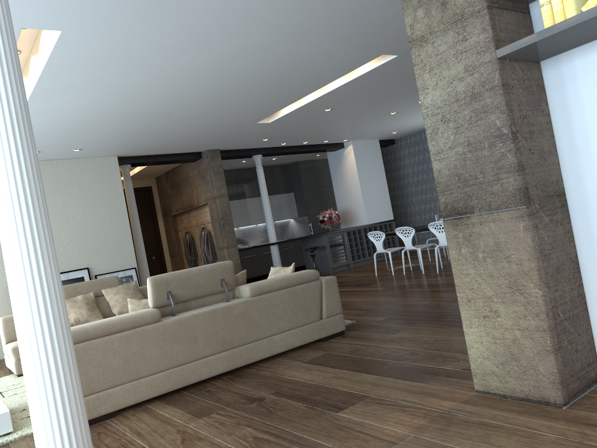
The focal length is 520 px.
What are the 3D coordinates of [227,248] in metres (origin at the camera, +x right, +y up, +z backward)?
(-1.41, -0.49, -10.20)

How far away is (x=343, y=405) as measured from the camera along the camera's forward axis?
3.14 m

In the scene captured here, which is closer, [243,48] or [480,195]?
[480,195]

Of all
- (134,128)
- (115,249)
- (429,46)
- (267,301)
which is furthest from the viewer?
(115,249)

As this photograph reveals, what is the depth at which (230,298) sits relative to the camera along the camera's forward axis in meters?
4.70

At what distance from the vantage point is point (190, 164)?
10908mm

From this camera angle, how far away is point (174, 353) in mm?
4057

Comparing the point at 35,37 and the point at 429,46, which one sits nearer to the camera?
the point at 429,46

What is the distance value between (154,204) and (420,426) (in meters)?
10.8

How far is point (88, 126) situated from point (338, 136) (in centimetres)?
590

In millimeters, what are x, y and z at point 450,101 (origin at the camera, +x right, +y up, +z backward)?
(820, 657, -2781)

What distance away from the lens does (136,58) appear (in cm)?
494

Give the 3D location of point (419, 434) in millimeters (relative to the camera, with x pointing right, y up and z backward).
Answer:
(593, -1030, -2534)

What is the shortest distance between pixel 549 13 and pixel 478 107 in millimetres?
517

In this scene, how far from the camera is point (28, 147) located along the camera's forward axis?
1.89m

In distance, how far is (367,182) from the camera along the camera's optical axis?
12.6 meters

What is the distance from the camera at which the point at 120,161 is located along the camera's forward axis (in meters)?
9.49

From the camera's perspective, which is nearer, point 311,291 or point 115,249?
point 311,291

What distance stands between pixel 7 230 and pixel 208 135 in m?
7.25

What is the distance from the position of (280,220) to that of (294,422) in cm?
1133

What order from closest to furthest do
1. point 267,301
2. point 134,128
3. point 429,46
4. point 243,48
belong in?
1. point 429,46
2. point 267,301
3. point 243,48
4. point 134,128

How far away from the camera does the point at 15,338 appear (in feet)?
21.2

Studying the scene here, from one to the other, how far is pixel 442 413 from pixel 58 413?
73.9 inches
